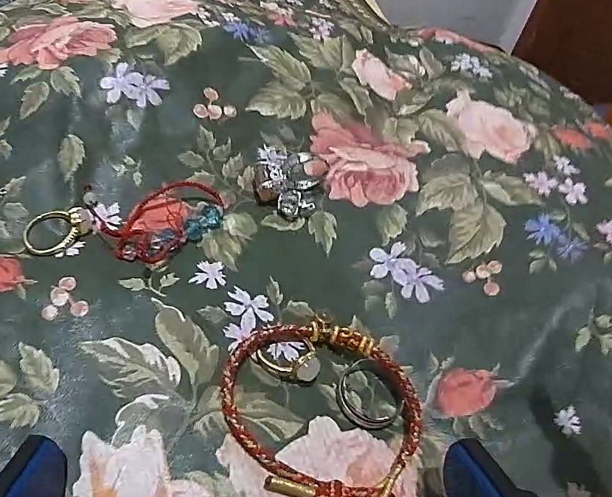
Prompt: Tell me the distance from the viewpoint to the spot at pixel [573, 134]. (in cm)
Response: The camera is 20.2 cm from the spot at pixel [573, 134].

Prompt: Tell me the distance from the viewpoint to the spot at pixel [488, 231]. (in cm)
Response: The camera is 16.9 cm from the spot at pixel [488, 231].

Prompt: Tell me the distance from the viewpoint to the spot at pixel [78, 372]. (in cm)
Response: The camera is 11.0 cm from the spot at pixel [78, 372].

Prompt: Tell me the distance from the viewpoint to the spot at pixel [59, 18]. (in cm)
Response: The camera is 19.2 cm from the spot at pixel [59, 18].

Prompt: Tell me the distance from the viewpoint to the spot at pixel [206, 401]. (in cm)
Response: The camera is 11.6 cm from the spot at pixel [206, 401].

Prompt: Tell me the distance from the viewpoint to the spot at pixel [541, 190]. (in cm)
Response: The camera is 17.5 cm from the spot at pixel [541, 190].

